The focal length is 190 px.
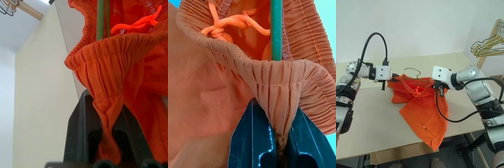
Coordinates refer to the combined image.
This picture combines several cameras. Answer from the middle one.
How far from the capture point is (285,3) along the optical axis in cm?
12.9

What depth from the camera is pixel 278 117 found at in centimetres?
6.6

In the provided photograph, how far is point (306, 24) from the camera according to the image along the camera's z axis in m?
0.13

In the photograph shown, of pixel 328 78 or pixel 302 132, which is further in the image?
pixel 328 78

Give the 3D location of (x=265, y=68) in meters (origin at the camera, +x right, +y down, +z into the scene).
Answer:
(0.004, -0.005, 0.062)

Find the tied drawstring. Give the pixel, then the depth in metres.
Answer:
(234, 20), 0.133 metres

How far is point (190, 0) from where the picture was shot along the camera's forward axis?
0.14 m

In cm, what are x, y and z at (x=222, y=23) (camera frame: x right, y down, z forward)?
(-2.1, -4.2, 13.2)

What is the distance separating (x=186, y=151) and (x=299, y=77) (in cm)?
13.7

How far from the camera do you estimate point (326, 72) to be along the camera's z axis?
0.262ft

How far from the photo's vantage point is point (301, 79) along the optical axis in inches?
2.60

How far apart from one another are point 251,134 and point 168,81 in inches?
5.99

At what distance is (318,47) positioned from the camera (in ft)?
0.41

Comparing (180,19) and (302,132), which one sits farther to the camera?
(180,19)

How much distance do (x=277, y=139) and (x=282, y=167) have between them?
0.01 m

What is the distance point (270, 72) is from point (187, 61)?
0.491 feet

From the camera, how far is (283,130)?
65 mm
